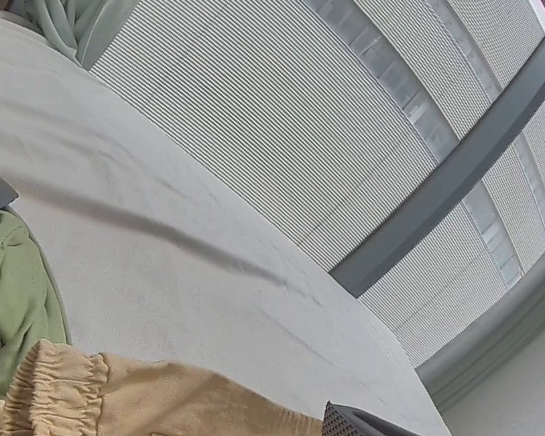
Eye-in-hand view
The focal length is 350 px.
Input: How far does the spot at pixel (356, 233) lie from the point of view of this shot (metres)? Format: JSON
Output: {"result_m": 1.52}
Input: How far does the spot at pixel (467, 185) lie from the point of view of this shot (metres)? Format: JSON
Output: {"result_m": 1.40}
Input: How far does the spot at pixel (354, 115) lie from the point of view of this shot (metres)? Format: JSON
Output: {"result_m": 1.29}
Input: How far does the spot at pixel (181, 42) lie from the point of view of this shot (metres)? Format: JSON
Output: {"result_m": 1.02}
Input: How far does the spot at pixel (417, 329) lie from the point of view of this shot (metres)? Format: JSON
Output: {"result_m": 1.71}
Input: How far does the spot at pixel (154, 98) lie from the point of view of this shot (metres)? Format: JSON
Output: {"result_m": 1.06}
